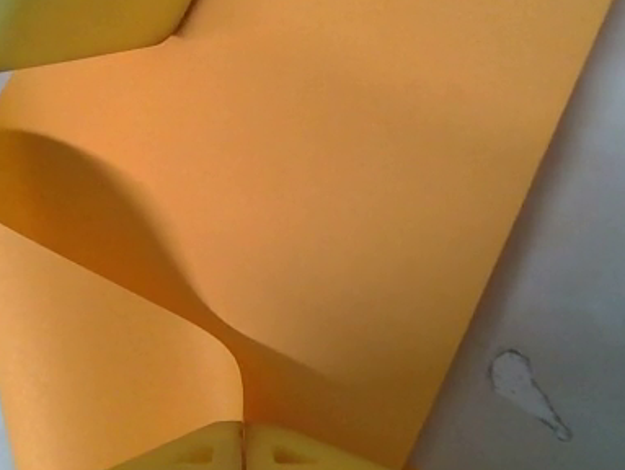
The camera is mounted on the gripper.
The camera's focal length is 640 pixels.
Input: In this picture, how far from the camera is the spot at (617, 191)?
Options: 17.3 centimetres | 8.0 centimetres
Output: 8.0 centimetres
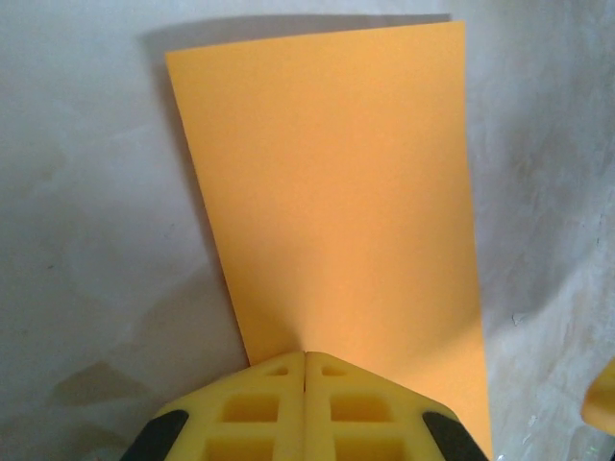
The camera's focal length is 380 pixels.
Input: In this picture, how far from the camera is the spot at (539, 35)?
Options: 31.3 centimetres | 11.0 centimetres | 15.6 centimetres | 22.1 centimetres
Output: 15.6 centimetres
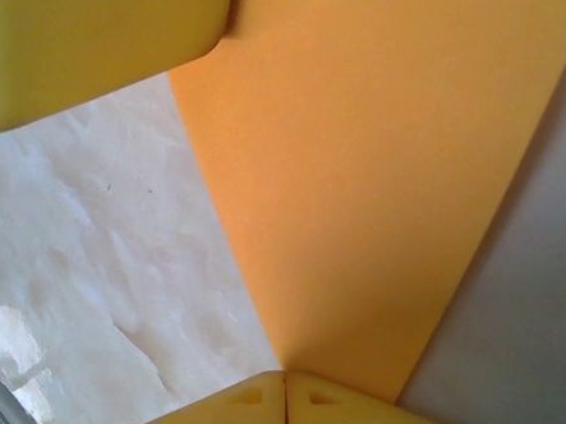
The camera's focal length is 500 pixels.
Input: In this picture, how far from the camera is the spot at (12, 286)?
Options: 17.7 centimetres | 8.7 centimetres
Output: 17.7 centimetres
